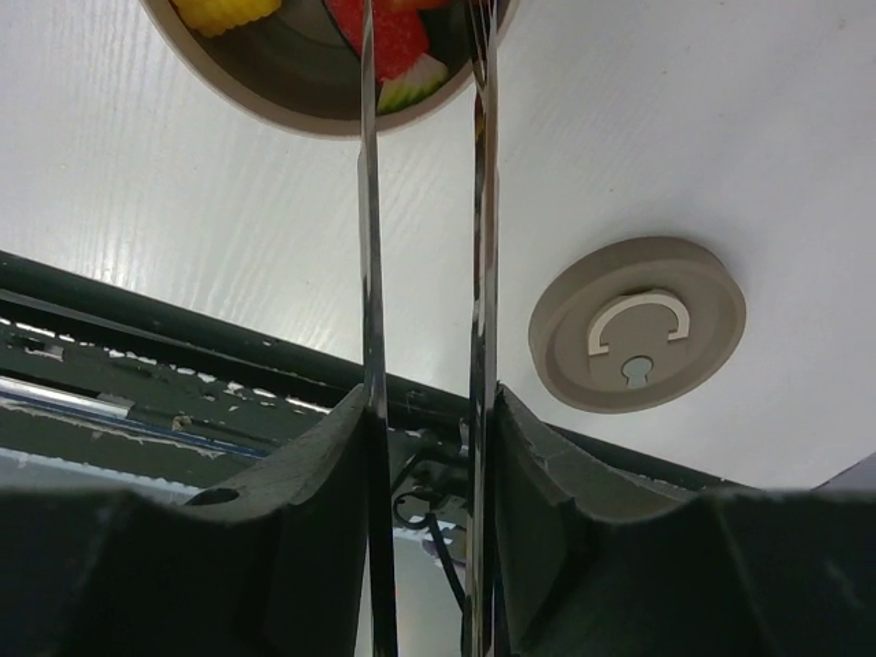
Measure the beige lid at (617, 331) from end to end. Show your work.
Real span ≈ 11.1 cm
Endpoints: (536, 364), (735, 285)
Span in the image = √((735 − 536)² + (364 − 285)²) = 214 px
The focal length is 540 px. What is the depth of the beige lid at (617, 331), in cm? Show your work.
Distance from the camera = focal length × real span ÷ span in the image = 540 × 11.1 ÷ 214 = 28.0 cm
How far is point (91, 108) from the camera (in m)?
0.21
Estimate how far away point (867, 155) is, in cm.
24.8
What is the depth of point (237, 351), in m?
0.32
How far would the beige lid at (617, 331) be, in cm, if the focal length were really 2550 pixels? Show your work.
Distance from the camera = focal length × real span ÷ span in the image = 2550 × 11.1 ÷ 214 = 132.3 cm
